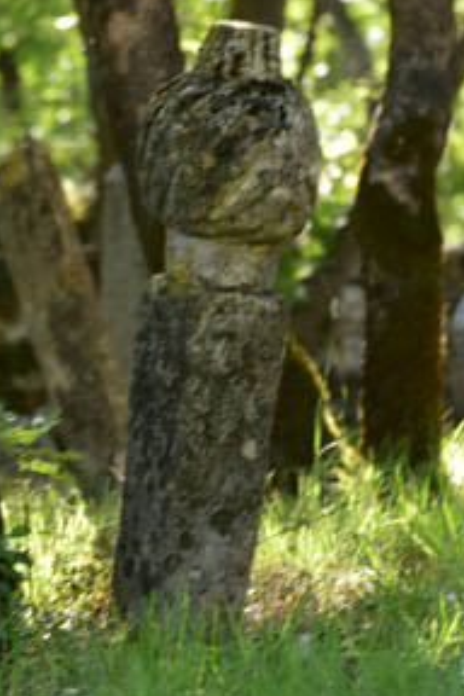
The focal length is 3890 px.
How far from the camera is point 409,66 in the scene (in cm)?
1688

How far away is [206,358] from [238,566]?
71 centimetres

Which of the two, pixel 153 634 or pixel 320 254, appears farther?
pixel 320 254

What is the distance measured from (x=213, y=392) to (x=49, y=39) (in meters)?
30.5

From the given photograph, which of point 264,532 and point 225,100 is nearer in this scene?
point 225,100

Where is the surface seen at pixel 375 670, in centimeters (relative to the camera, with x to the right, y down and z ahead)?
(39, 88, 1066)

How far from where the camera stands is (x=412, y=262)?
16516mm

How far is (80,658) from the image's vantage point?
37.6 ft

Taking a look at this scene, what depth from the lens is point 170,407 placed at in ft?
39.0

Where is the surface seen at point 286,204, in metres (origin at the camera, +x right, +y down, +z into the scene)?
(0.16, -0.44, 11.81)

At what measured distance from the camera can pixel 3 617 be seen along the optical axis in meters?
12.0

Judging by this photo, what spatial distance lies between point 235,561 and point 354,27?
3250 centimetres

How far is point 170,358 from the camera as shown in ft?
39.1

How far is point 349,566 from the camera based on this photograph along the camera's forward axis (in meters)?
13.4

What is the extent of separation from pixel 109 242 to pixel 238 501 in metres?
10.9

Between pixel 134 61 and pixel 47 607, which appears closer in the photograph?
pixel 47 607

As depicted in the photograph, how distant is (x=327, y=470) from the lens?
1646 centimetres

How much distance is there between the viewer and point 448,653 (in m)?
11.1

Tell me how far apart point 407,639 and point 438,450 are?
5.00 m

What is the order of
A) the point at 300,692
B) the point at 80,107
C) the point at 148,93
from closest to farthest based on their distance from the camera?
the point at 300,692
the point at 148,93
the point at 80,107

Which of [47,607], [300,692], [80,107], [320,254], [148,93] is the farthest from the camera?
[80,107]

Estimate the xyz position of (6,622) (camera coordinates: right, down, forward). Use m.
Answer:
(-0.69, 0.84, 11.87)

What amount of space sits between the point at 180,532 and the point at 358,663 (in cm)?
99
